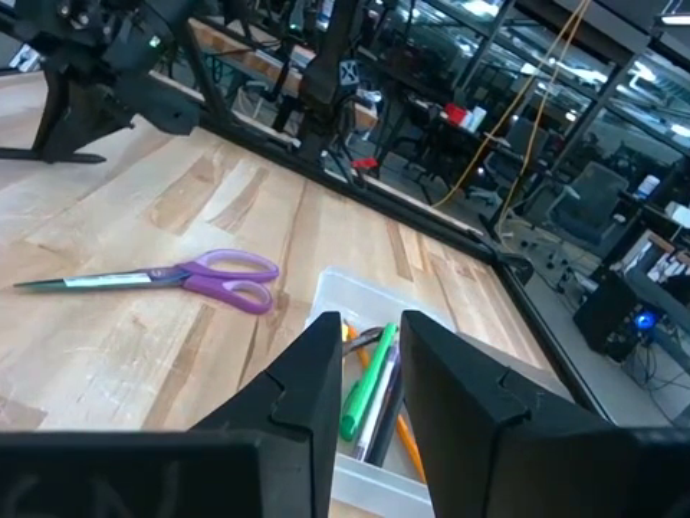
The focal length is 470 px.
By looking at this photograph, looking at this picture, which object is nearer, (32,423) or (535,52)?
(32,423)

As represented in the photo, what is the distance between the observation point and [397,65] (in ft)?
12.22

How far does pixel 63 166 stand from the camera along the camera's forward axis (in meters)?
0.43

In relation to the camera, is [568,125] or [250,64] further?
[568,125]

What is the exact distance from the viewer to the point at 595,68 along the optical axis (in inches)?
146.73

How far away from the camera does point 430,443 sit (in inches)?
3.30

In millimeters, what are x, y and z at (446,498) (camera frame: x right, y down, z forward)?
(17, 39, 77)

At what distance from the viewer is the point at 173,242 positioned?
412 millimetres

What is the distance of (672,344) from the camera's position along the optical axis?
121.04 inches

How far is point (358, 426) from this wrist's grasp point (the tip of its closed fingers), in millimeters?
206

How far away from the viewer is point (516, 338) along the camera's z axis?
0.59 meters

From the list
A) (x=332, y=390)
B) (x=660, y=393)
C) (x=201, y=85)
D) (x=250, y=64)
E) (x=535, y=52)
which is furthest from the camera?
(x=535, y=52)

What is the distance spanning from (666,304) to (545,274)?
3.010ft

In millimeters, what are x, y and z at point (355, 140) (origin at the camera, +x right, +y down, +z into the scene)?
(18, -207, 814)

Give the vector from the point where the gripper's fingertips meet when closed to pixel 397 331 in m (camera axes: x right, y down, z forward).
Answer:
(0.033, 0.041, 0.269)

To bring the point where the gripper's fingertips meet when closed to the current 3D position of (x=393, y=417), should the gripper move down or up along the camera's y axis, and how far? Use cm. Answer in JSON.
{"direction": "down", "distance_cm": 8.2}

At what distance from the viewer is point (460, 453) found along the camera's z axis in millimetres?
70

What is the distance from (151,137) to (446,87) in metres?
3.61

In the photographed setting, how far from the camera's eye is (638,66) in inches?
155.26

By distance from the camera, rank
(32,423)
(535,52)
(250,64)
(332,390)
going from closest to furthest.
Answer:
(332,390) → (32,423) → (250,64) → (535,52)

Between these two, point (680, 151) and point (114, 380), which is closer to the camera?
point (114, 380)

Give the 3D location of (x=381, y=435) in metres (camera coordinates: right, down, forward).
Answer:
(0.022, 0.107, 0.284)

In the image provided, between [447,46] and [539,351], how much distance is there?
11.985 ft

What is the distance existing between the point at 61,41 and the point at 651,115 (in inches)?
185.41

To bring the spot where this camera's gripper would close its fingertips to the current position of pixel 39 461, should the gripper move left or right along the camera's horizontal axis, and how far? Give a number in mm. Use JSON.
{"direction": "left", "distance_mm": 31}

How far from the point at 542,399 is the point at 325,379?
3.2cm

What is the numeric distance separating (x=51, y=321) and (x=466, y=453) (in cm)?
28.2
